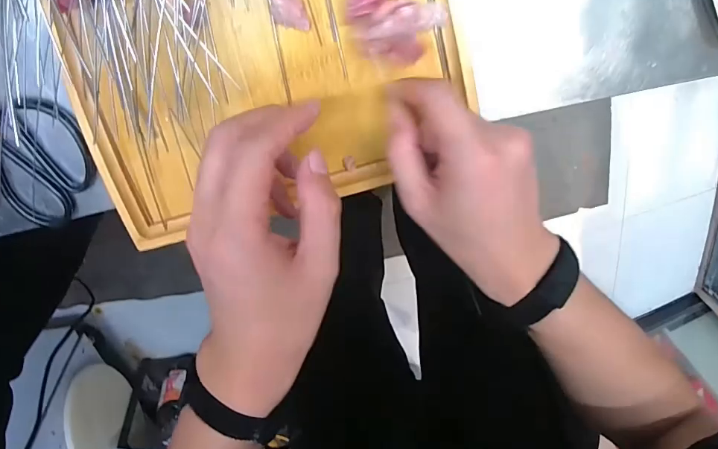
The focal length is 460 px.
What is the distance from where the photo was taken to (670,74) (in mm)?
312

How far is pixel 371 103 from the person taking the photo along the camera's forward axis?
0.933 feet

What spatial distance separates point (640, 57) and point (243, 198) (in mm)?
325

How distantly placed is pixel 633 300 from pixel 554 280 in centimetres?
162.6

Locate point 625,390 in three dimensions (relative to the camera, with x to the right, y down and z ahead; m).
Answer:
(0.180, 0.122, 0.265)

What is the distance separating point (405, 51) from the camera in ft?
0.84

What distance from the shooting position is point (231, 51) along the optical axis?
10.33 inches

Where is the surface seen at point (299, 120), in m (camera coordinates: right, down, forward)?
(-0.029, -0.049, 0.212)

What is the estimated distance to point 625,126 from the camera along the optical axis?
1188 mm

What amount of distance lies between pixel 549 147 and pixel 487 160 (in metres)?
1.06

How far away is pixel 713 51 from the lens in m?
0.30

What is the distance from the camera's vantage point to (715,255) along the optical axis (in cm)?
145.9

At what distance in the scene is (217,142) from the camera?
20.3 cm

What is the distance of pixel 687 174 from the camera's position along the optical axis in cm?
132.2

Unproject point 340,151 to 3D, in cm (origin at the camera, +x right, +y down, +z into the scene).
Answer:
(-1.2, -4.8, 29.9)

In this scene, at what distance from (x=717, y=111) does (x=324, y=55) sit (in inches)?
63.66
